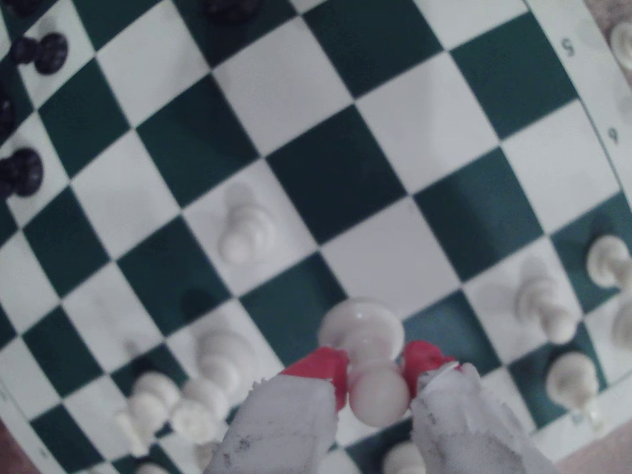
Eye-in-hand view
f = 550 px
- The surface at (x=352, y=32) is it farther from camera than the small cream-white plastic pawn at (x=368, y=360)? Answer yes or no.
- Yes
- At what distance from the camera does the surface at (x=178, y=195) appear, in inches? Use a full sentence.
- The surface at (x=178, y=195) lies at roughly 7.7 inches from the camera.
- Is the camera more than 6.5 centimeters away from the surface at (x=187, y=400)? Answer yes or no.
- Yes
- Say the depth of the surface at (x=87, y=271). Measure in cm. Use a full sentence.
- The camera is separated from the surface at (x=87, y=271) by 20.6 centimeters.
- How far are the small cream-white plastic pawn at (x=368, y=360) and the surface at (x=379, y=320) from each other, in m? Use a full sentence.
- A string stretched from the small cream-white plastic pawn at (x=368, y=360) to the surface at (x=379, y=320) would measure 0.012 meters.
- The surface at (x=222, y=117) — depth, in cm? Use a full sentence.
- From the viewpoint of this photo, the surface at (x=222, y=117) is 18.8 centimeters away.
